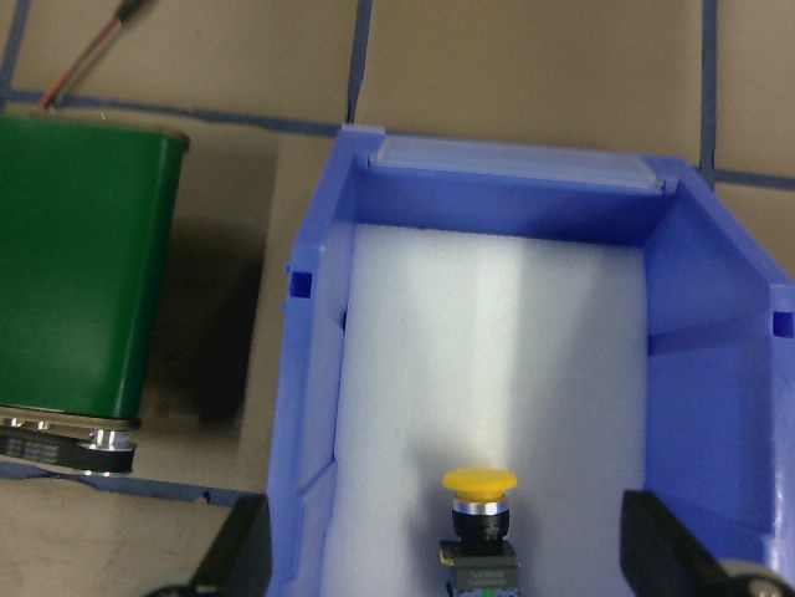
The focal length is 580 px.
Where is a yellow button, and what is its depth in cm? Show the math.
Location: (481, 485)
Edges: (444, 486), (516, 486)
Apparent size = 516 - 444 = 72 px
True size ~ 3.7 cm
Distance = focal length * true size / apparent size = 580 * 3.7 / 72 = 29.8 cm
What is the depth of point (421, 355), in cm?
33.2
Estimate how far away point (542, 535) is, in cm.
31.7
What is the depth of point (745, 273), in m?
0.25
